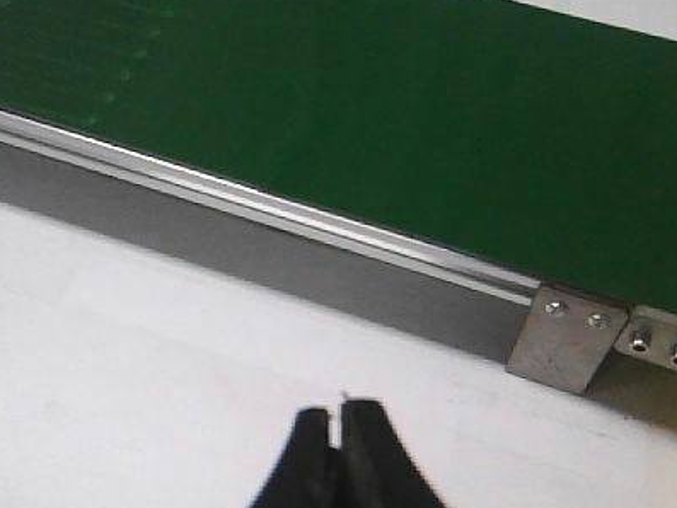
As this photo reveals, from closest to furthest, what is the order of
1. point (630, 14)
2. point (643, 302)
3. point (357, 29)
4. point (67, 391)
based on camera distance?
1. point (643, 302)
2. point (67, 391)
3. point (357, 29)
4. point (630, 14)

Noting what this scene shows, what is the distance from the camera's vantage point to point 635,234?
0.326 m

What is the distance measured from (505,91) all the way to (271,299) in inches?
5.48

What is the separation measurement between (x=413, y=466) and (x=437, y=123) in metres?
0.272

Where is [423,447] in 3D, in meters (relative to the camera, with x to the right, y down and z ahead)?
(0.035, 0.079, 0.347)

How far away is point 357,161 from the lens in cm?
34.0

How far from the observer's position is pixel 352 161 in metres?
0.340

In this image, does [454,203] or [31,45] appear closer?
[454,203]

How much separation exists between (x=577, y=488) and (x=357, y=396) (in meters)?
0.095

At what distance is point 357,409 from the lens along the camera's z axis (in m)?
0.113

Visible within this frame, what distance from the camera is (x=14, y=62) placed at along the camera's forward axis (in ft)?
1.193

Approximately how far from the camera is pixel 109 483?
1.091 feet

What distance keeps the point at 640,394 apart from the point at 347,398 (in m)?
0.126

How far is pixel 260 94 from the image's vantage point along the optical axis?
35.8 cm

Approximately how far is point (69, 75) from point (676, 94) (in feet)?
0.863

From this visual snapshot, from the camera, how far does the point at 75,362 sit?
0.361m

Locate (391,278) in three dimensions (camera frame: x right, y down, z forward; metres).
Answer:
(0.025, 0.012, 0.393)

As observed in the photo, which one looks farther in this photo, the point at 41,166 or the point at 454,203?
the point at 41,166

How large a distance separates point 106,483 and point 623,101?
0.267 m

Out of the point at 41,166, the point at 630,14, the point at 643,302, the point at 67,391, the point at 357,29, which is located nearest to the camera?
the point at 643,302

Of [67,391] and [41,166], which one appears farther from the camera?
[41,166]

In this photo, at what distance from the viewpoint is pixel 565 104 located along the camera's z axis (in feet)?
1.189

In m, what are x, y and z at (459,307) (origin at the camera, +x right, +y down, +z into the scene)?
(0.056, 0.025, 0.386)
